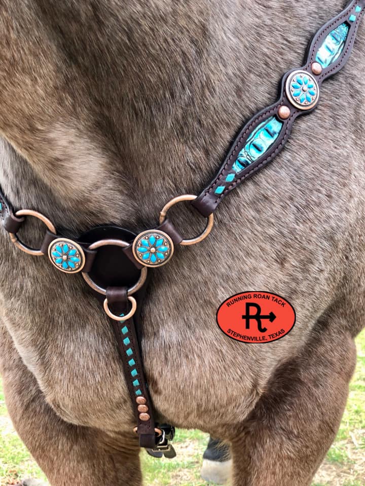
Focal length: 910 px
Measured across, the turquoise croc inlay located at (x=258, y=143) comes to 25 millimeters.
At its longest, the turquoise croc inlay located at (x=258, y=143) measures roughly 86 millimeters.
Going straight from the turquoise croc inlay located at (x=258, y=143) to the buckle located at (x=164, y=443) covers 421 millimeters.
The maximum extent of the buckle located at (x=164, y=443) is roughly 43 millimeters.
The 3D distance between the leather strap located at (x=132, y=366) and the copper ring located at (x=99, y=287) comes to 96 millimeters.
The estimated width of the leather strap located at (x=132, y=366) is 21 millimeters.
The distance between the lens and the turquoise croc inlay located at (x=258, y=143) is 1003 millimeters.
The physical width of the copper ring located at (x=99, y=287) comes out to 72 millimeters.
